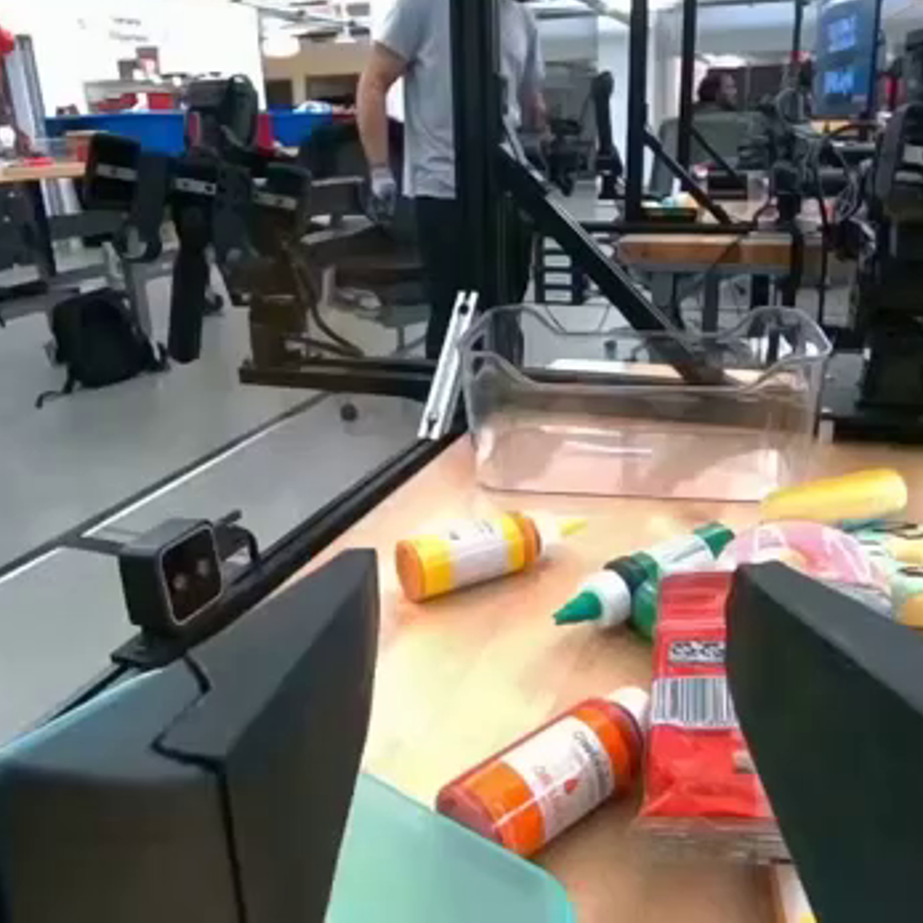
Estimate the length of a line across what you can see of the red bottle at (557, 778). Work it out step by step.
Real size ~ 3.5 cm
Opposite edges: (529, 732), (582, 818)
Apparent size = sqrt((582 - 529)**2 + (818 - 732)**2) = 101 px
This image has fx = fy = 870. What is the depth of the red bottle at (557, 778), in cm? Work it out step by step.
Depth = focal length * real size / apparent size = 870 * 3.5 / 101 = 30.1 cm
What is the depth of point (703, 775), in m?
0.28
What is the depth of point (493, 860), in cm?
22.5
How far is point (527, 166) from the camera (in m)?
0.76
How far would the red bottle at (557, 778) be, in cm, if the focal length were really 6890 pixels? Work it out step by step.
Depth = focal length * real size / apparent size = 6890 * 3.5 / 101 = 238.8 cm
